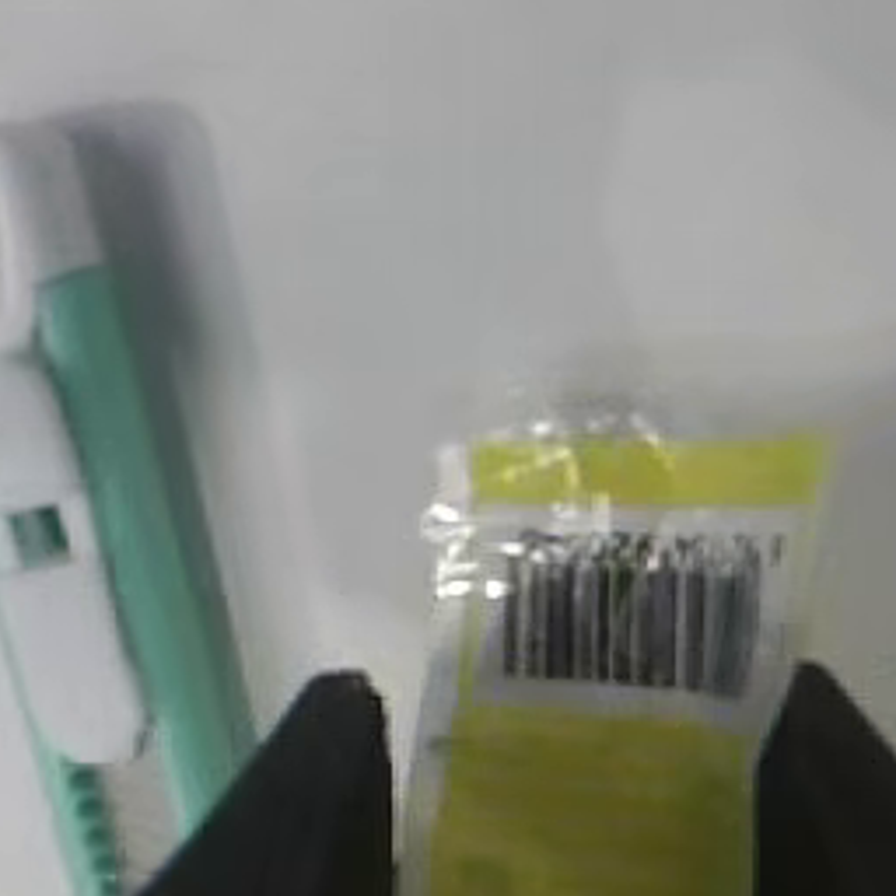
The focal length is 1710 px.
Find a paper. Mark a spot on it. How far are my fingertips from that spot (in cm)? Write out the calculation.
Where the fingertips would meet: at (553, 722), depth ≈ 12.1 cm
Paper: at (600, 796), depth ≈ 10.7 cm
Ahead = object depth − fingertip depth = 10.7 − 12.1 = -1.4 cm
Right of the fingertips ≈ 0.3 cm
Down from the fingertips ≈ 0.2 cm
Total distance = √(ahead² + right² + down²) = √((-1.4)² + 0.3² + 0.2²) = 1.4 cm
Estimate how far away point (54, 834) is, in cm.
15.5
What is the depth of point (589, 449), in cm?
11.4
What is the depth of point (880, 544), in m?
0.14
